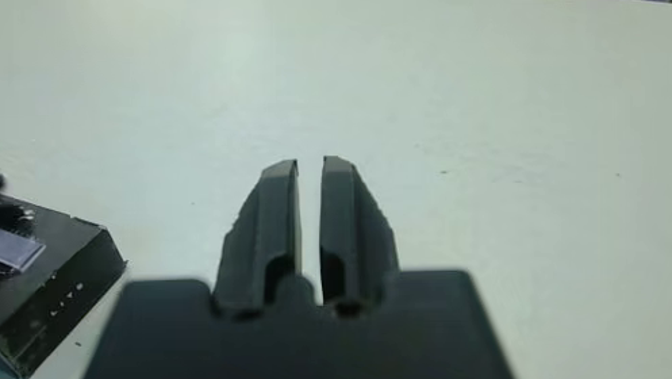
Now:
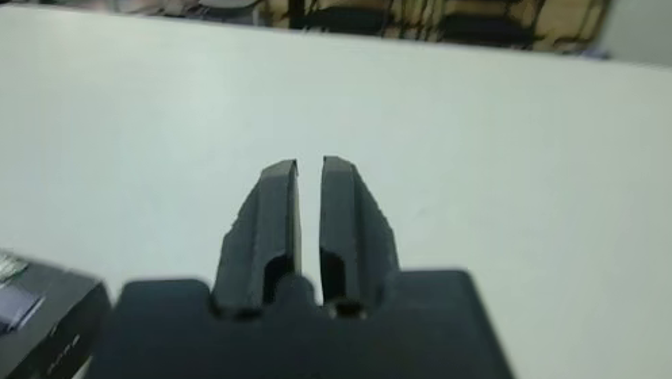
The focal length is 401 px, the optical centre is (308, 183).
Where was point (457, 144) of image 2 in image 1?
[493, 93]
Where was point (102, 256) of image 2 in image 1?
[111, 207]
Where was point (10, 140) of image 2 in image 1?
[30, 92]
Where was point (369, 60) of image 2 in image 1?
[402, 5]
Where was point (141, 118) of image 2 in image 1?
[158, 69]
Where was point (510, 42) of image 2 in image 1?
out of view
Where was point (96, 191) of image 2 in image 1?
[110, 142]
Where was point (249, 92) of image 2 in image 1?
[270, 41]
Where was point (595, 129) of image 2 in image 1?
[654, 77]
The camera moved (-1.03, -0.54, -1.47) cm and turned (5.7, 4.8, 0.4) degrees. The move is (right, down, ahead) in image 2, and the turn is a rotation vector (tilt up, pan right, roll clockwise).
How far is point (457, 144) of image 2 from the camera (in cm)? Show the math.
Same point in image 1: (493, 93)
Lens distortion: small
With the camera's turn undone = (493, 93) rotated by (-5.7, -4.8, -0.4) degrees = (451, 135)
Parallax in y = 135 - 144 = -9 px, too small to triangulate
Depth ≈ 33.2 cm
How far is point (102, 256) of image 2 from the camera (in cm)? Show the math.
Same point in image 1: (111, 207)
Lens distortion: small
With the camera's turn undone = (111, 207) rotated by (-5.7, -4.8, -0.4) degrees = (65, 251)
Parallax in x = 65 - 102 = -37 px
Pixels from centre = 65 - 308 = -243 px
Depth = (focal length * move right - pixels from centre * move ahead) / parallax = (401 * (-1.03) - (-243) * (-1.47)) / (-37) = (-413.03 - 357.21) / (-37) = -770.24 / (-37) = 20.8 cm
